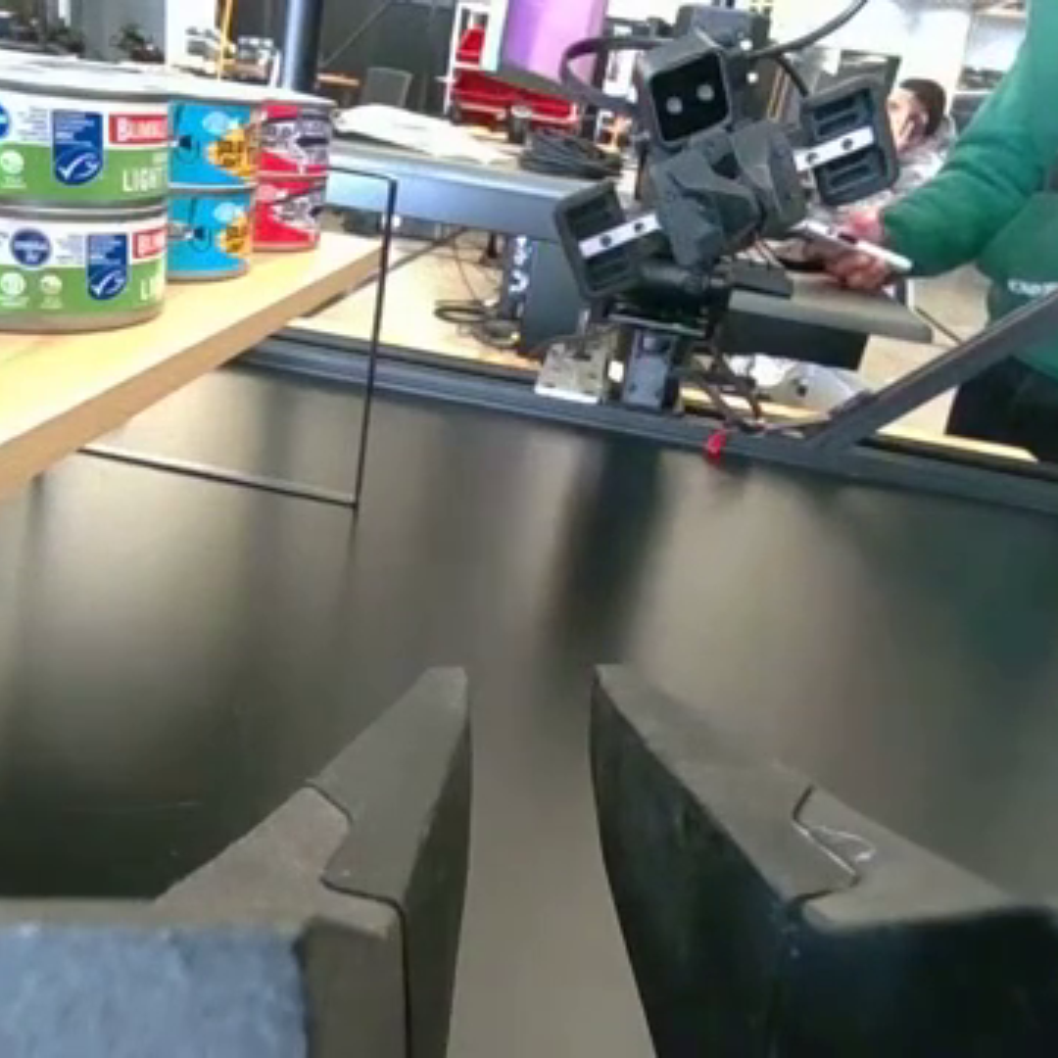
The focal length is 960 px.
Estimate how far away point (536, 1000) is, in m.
0.278
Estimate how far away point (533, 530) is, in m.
0.581
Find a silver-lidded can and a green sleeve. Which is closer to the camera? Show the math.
Silver-lidded can: at (69, 263), depth ≈ 26.0 cm
Green sleeve: at (944, 221), depth ≈ 89.5 cm
Comparison: 26.0 < 89.5
Closer: silver-lidded can
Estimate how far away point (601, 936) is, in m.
0.303
